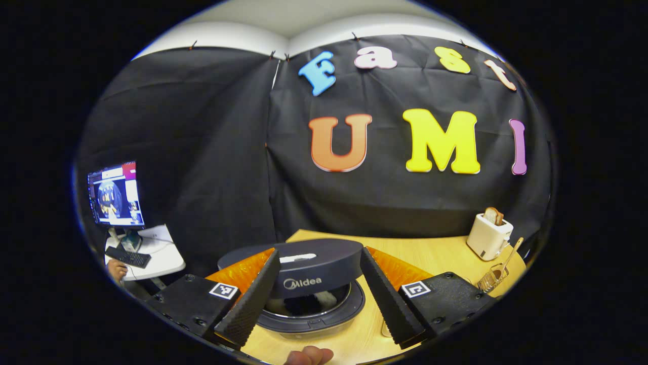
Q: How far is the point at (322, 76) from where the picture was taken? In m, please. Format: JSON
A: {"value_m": 0.713}
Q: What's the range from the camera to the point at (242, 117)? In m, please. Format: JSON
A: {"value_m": 0.757}
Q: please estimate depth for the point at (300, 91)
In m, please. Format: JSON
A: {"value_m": 0.799}
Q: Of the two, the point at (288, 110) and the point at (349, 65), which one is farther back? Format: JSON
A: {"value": "point at (288, 110)"}
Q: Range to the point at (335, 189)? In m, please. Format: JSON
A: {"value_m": 0.709}
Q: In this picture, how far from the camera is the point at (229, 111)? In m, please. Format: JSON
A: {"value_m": 0.689}
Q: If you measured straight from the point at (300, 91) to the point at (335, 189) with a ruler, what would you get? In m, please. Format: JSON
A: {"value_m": 0.685}
